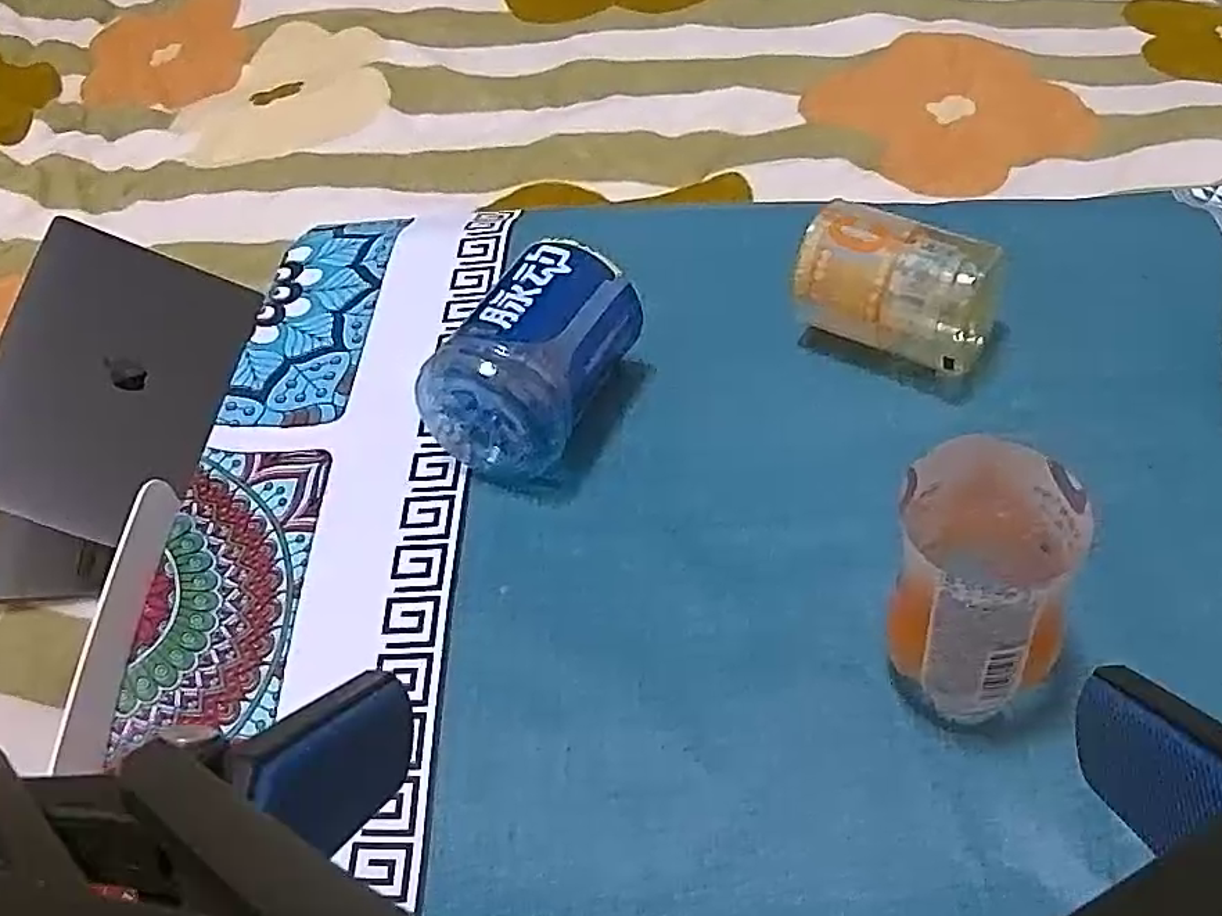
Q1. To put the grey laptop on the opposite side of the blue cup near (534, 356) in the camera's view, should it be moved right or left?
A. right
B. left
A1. A.

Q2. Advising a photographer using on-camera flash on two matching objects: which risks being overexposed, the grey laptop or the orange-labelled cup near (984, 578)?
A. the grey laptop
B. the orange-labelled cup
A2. B.

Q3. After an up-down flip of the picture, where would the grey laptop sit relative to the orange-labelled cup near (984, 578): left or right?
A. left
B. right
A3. A.

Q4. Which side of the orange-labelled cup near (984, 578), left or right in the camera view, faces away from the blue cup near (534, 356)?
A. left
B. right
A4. B.

